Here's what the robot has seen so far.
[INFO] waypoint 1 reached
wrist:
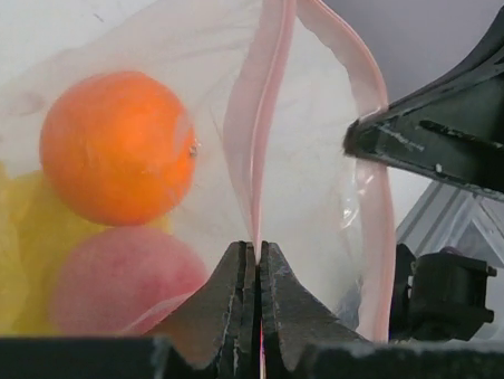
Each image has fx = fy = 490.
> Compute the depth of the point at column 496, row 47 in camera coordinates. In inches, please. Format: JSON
{"answer_in": 9.3}
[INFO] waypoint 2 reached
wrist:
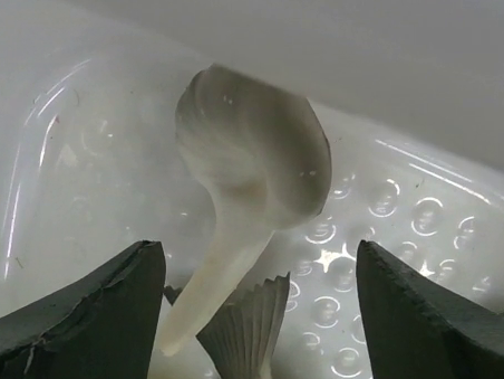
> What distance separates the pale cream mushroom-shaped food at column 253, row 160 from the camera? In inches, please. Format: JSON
{"answer_in": 6.5}
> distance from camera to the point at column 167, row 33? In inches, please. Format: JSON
{"answer_in": 7.0}
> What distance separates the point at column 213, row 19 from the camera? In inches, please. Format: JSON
{"answer_in": 6.8}
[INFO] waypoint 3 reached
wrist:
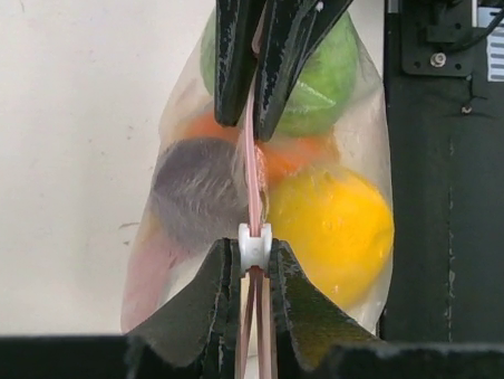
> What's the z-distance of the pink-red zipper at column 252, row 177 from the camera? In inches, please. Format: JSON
{"answer_in": 5.4}
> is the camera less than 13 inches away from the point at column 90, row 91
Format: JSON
{"answer": false}
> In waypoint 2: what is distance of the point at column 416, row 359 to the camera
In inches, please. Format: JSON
{"answer_in": 3.6}
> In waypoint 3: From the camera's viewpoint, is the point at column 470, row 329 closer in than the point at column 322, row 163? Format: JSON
{"answer": false}
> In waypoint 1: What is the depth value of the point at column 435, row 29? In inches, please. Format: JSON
{"answer_in": 25.8}
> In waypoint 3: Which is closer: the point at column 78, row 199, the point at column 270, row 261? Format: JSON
{"answer": "point at column 270, row 261"}
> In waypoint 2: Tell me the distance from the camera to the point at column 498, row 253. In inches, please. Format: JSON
{"answer_in": 7.2}
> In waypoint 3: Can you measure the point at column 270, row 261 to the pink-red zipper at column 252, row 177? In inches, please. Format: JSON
{"answer_in": 1.0}
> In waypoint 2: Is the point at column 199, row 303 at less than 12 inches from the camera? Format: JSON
{"answer": true}
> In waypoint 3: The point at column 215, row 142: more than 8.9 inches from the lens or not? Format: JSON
{"answer": false}
